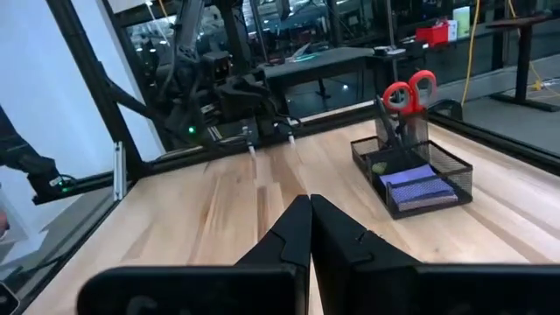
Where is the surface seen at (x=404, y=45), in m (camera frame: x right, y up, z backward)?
(0.999, 0.925, -2.321)

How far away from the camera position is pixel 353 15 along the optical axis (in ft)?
11.035

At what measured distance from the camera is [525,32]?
2.485 m

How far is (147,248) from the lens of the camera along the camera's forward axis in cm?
42.4

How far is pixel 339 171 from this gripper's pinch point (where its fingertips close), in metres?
0.416

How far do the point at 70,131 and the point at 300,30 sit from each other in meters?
2.442

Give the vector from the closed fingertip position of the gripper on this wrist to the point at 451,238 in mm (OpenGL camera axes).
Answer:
(178, -73, -207)

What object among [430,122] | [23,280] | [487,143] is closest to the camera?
[23,280]

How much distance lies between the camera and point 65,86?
2251 mm

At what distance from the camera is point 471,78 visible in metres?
3.472

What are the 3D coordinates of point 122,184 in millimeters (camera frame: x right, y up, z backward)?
(-366, -60, -635)

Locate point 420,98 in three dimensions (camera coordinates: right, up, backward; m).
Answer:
(0.194, 0.084, -0.400)

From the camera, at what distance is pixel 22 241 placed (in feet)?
6.395

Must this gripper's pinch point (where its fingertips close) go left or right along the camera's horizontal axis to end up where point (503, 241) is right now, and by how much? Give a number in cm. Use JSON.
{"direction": "right", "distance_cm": 22.3}

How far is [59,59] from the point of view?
7.337 feet

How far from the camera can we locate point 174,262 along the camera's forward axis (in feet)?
1.258

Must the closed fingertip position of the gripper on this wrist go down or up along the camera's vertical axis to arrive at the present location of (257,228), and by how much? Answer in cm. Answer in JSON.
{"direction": "down", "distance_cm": 8.6}

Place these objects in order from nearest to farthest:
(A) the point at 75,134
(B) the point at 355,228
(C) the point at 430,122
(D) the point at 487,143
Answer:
(B) the point at 355,228 < (D) the point at 487,143 < (C) the point at 430,122 < (A) the point at 75,134

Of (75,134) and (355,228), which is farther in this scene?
(75,134)

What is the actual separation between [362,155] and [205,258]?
308 mm

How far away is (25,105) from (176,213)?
2.254 metres

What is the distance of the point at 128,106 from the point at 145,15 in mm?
2463

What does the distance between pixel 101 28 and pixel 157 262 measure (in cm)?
281.0

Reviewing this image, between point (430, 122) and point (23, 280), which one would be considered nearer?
point (23, 280)

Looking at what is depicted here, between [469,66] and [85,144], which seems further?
[469,66]

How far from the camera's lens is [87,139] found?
2.395 m

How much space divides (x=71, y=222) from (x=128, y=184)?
1.882 meters
